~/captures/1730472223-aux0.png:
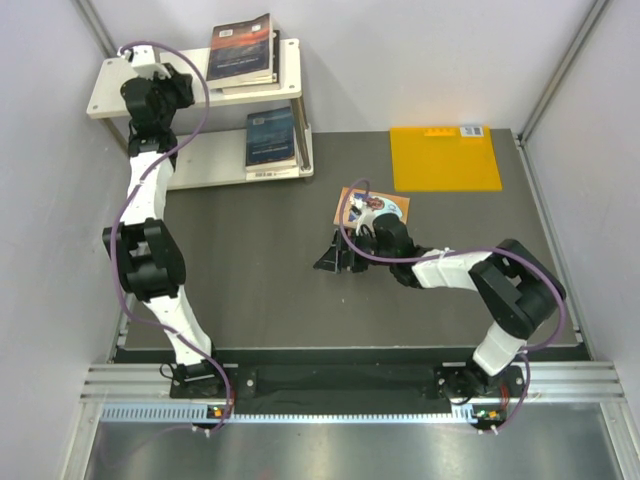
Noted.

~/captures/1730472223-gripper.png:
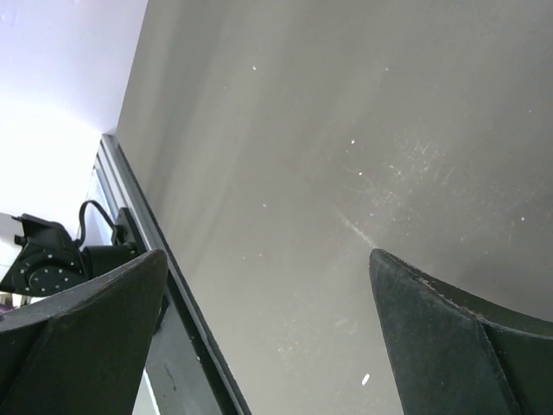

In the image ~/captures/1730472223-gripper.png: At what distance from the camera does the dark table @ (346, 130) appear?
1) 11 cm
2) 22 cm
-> 2) 22 cm
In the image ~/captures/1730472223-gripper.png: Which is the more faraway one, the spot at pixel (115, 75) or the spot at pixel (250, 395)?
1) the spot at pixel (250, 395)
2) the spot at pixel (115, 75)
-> 2) the spot at pixel (115, 75)
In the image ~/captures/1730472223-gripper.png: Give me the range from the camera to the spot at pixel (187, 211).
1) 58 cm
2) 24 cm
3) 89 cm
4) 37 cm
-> 4) 37 cm
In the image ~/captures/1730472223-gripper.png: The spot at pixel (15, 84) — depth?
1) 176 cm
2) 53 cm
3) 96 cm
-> 2) 53 cm
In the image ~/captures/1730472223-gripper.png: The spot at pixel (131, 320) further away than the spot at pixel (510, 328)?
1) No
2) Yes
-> 2) Yes
